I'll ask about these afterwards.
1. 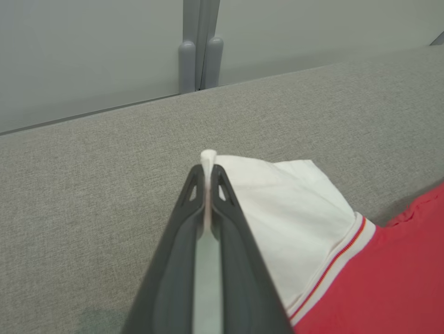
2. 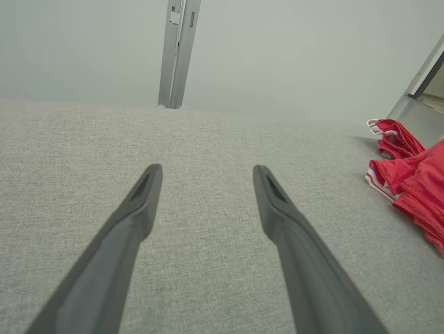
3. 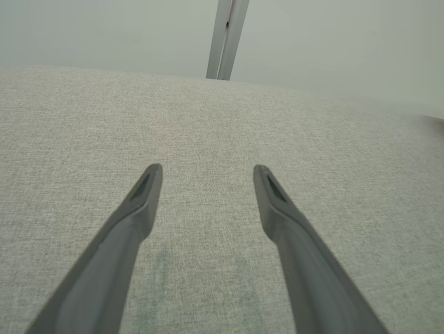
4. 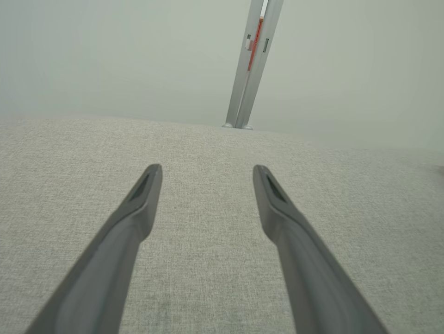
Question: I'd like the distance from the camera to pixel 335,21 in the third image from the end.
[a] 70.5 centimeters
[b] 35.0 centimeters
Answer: [a]

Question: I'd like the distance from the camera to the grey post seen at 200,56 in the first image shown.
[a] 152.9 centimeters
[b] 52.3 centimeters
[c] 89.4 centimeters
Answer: [b]

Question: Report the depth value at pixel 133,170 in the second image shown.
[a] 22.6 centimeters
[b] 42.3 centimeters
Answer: [a]

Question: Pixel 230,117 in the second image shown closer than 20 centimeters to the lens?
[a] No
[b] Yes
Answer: [a]

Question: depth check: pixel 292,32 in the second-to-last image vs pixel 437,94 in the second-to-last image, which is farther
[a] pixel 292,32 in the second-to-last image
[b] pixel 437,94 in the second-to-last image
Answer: [b]

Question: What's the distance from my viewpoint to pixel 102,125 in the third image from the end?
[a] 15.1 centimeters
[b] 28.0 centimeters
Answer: [b]

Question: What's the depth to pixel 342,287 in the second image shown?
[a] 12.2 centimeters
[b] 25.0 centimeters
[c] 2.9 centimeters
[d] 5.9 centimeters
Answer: [d]

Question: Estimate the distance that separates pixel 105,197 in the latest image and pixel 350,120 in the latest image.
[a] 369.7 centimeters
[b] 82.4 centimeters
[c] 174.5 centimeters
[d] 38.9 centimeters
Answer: [b]

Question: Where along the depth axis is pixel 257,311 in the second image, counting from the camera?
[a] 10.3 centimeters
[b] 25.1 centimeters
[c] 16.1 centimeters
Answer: [c]

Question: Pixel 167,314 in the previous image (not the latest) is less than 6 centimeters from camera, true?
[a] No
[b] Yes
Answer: [a]

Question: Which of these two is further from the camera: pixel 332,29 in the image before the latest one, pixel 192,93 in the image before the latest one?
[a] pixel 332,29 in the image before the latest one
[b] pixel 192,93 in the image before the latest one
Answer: [a]

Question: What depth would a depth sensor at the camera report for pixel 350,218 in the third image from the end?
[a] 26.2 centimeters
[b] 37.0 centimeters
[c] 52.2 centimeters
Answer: [a]

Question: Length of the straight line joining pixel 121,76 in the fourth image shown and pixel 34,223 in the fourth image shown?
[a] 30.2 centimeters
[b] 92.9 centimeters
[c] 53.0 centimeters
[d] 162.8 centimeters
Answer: [c]

